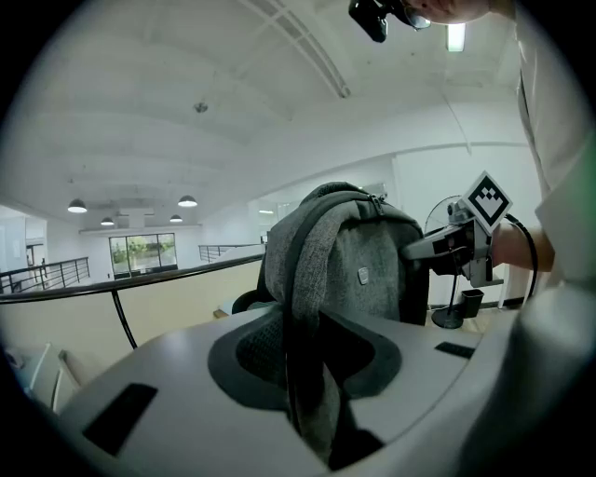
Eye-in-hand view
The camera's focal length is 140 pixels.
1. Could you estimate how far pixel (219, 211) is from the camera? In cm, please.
That's 449.9cm.
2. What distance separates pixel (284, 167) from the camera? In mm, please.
It's 2628mm away.
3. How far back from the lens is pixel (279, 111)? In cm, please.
About 217.6cm from the camera.
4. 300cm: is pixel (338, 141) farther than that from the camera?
no
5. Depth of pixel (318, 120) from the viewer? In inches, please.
The depth is 81.3in.
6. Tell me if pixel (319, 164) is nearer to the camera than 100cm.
no
